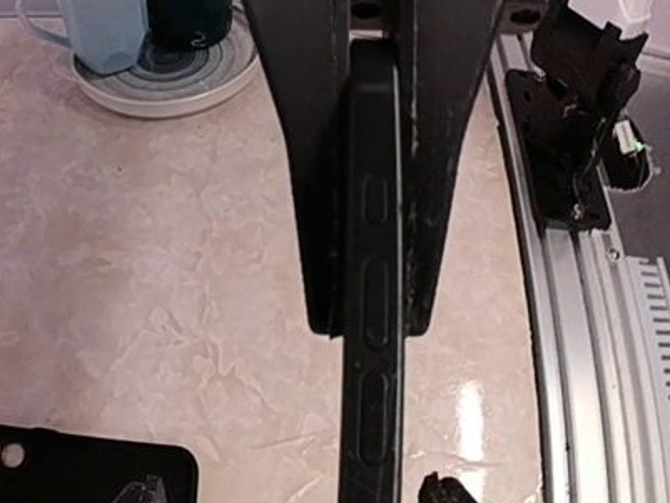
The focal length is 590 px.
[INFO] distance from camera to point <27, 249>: 399 mm
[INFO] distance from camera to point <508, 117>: 536 mm
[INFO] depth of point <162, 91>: 498 mm
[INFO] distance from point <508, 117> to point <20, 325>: 455 mm
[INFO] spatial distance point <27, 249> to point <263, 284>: 180 mm
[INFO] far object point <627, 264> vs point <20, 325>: point <627, 264>
